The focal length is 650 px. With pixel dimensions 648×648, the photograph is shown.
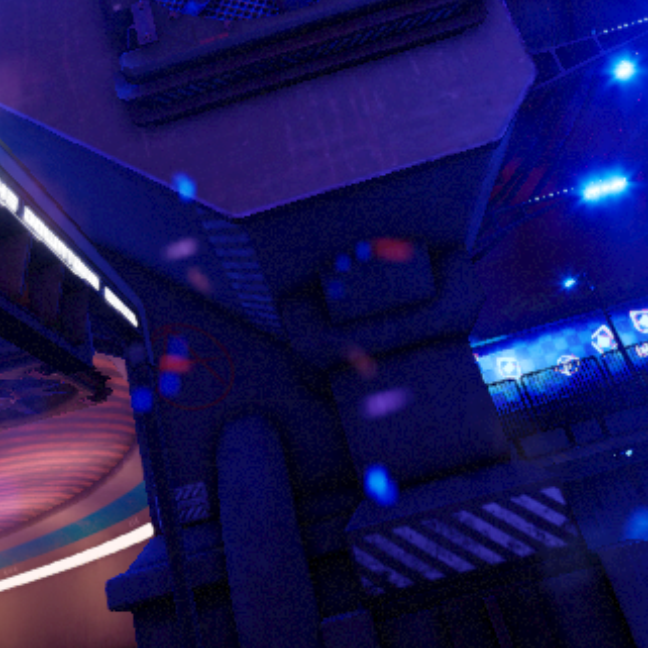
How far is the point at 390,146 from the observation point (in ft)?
24.7

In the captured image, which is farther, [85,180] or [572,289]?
[572,289]

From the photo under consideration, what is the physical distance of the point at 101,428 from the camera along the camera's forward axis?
3045 centimetres

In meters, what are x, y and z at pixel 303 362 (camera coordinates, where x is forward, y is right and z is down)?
(9.92, -0.36, 0.59)

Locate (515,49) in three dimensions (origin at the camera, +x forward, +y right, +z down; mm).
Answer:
(7845, 2230, -3255)

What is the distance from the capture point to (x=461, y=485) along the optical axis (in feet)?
29.5

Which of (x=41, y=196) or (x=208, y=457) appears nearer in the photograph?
(x=41, y=196)

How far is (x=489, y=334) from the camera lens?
2825cm

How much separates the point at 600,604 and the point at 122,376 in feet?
62.9

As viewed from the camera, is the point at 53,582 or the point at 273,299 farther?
the point at 53,582

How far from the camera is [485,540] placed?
8627 millimetres

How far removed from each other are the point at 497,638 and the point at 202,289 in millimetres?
7269

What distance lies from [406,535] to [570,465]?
12.3 metres

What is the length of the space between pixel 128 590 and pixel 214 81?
7.85 m

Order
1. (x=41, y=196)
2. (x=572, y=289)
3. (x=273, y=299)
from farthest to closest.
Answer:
(x=572, y=289) → (x=273, y=299) → (x=41, y=196)

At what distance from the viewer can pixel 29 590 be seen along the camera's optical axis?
160ft

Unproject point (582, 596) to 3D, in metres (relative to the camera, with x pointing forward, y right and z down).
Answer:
(7.92, 2.98, 3.19)

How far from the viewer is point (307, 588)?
9.29 m

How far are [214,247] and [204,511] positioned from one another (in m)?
4.94

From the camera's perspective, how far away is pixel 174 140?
7.76m

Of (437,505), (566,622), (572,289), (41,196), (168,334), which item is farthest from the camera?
(572,289)

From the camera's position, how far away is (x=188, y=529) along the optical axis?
436 inches

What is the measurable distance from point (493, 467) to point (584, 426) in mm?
11948
